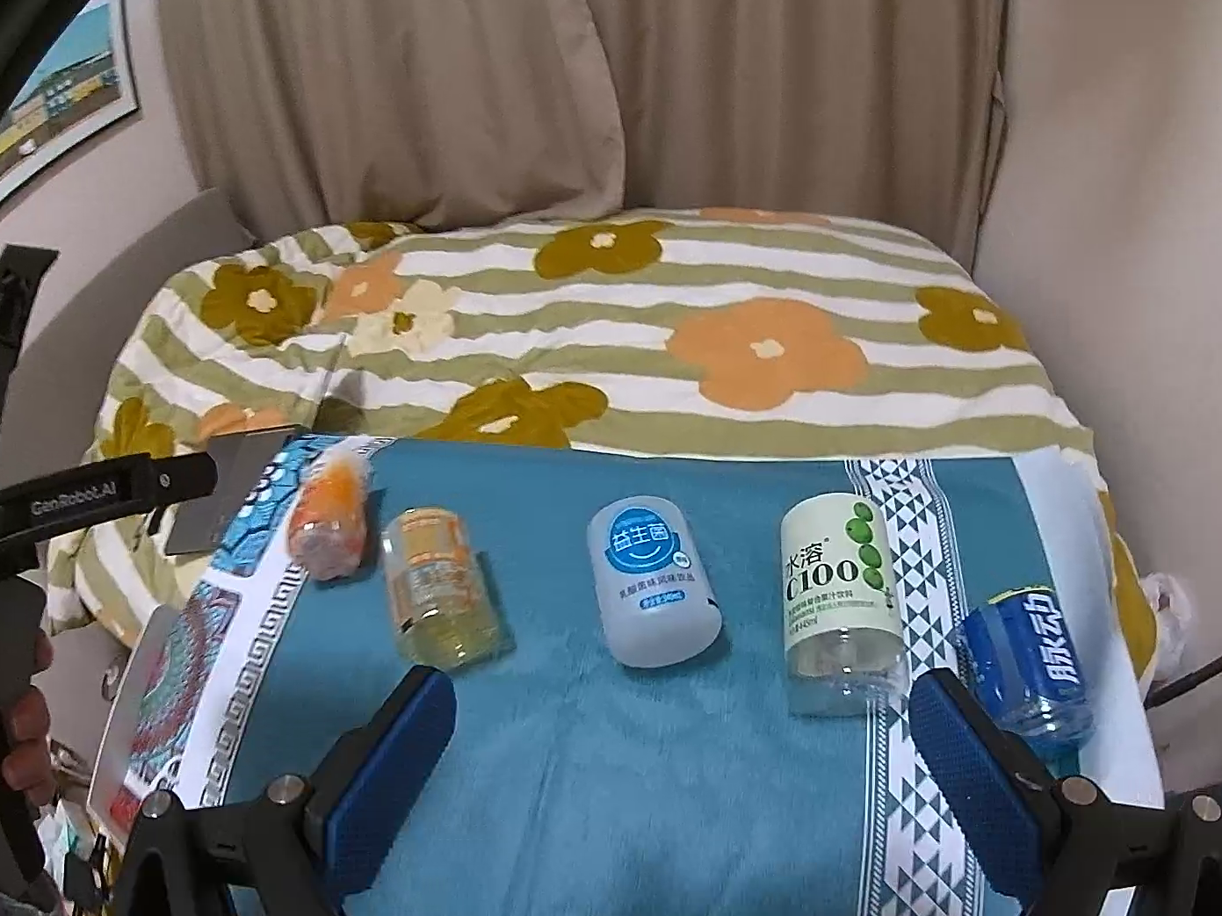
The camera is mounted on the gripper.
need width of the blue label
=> 36 millimeters
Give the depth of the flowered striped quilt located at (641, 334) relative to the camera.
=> 803 millimeters
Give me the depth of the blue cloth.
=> 253 millimeters
